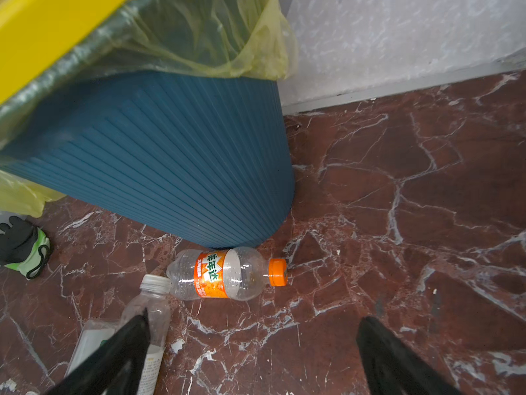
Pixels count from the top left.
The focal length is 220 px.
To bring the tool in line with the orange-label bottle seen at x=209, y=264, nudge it left.
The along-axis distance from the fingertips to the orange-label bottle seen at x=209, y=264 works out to 6.0 inches.
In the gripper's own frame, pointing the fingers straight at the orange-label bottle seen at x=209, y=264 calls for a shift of 1.9 inches left and 4.1 inches down.
